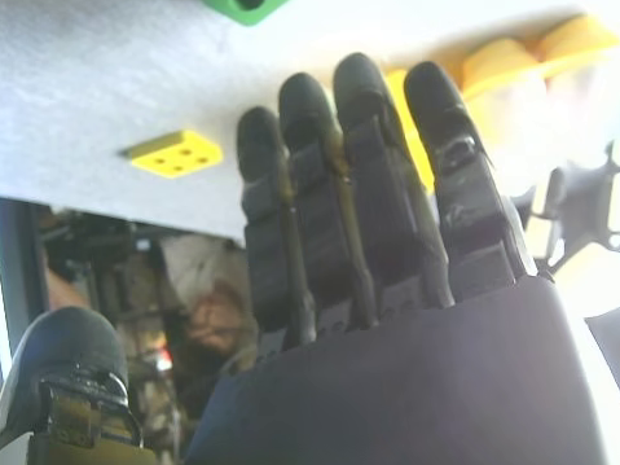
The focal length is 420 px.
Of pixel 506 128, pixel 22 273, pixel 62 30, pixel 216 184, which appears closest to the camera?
pixel 62 30

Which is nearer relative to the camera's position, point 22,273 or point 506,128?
point 506,128

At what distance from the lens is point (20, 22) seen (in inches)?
6.14

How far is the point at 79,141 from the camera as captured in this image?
0.801 feet

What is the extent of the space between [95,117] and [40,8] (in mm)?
77

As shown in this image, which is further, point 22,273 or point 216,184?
point 22,273

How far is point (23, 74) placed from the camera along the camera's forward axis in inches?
7.16

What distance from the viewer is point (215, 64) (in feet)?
0.67

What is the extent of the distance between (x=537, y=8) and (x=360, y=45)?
91 millimetres

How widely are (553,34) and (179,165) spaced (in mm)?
232

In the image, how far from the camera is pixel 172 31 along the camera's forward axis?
0.18 meters

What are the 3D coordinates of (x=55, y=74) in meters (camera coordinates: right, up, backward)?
(-0.106, 0.065, -0.186)

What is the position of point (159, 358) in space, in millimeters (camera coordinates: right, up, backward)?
(-440, -369, -1242)

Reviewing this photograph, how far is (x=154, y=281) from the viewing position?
1245 millimetres

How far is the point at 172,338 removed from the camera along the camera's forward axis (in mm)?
1245

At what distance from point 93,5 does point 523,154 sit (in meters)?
0.21

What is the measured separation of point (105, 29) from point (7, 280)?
41.0cm

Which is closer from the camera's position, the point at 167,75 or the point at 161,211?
the point at 167,75

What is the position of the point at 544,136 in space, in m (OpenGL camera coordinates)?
(0.126, 0.051, -0.229)

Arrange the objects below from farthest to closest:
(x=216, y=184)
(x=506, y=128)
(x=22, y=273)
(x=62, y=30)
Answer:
(x=22, y=273)
(x=216, y=184)
(x=506, y=128)
(x=62, y=30)

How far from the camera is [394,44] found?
0.22m

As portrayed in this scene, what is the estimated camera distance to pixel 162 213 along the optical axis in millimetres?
395

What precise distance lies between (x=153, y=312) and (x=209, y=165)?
3.474 ft
